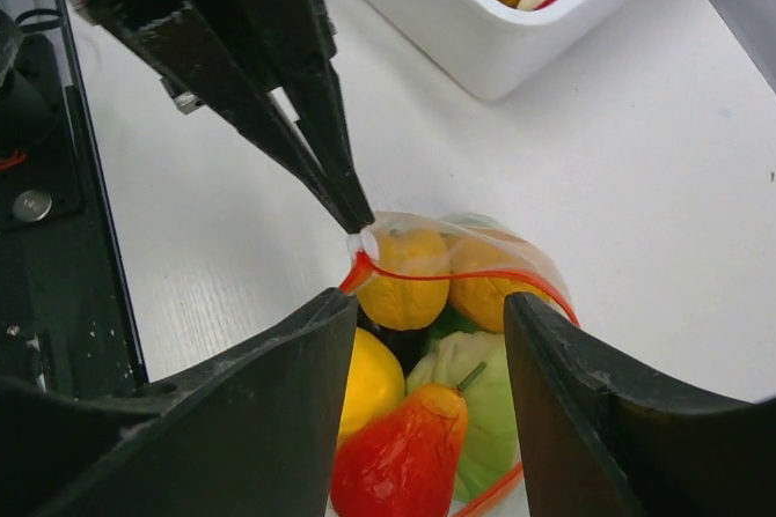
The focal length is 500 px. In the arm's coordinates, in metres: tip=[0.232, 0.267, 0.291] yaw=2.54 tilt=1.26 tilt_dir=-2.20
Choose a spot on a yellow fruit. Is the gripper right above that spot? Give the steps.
Yellow fruit: pixel (376, 383)
Going straight down, the gripper lands at: (403, 365)
Offset right in the image ≈ -0.015 m
Offset up in the image ≈ -0.012 m
Image right, in the arm's axes = (cos(yaw), sin(yaw)) = (cos(2.54), sin(2.54)) = (-0.824, 0.566)
Image up, in the arm's axes = (-sin(yaw), cos(yaw)) = (-0.566, -0.824)
Move = offset right × image right + offset up × image up = -0.015 × (-0.824, 0.566) + (-0.012) × (-0.566, -0.824) = (0.019, 0.001) m
New position = tip + move = (0.232, 0.267) + (0.019, 0.001) = (0.251, 0.268) m
Length of the move = √(0.019² + 0.001²) = 0.019 m
Lined up (within 0.02 m)? 0.019 < 0.02, so yes
